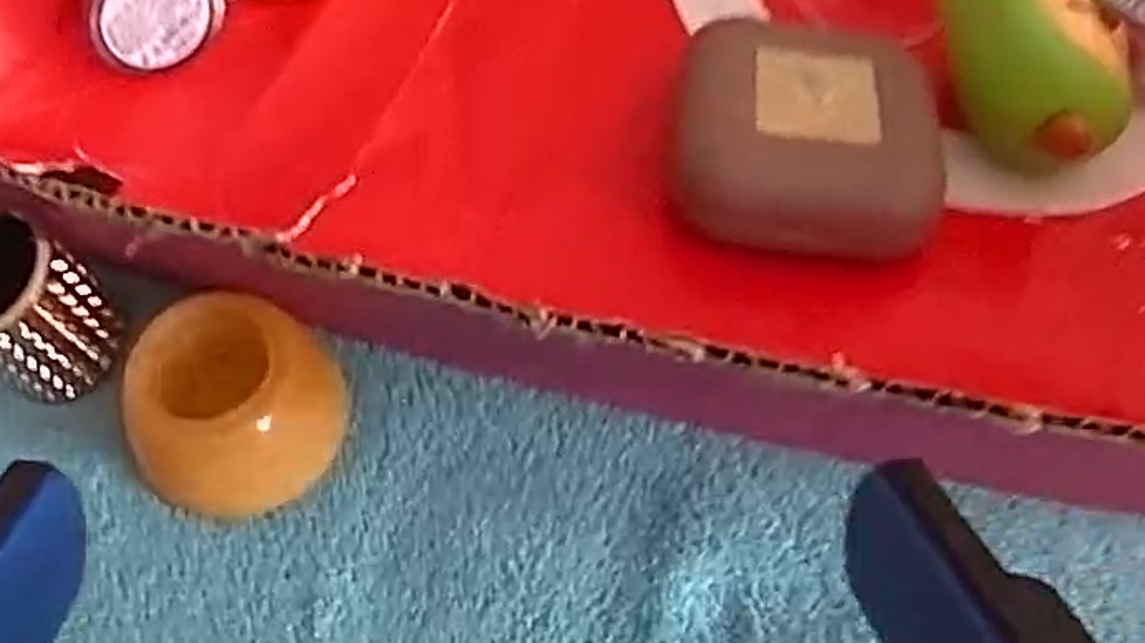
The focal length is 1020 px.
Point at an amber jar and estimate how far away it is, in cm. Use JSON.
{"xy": [232, 401], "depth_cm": 15.5}
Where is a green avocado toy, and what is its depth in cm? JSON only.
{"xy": [1023, 52], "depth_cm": 15.9}
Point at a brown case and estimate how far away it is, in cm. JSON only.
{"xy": [797, 138], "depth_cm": 16.4}
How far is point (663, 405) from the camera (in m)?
0.143
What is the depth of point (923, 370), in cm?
15.2
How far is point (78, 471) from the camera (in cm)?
15.9
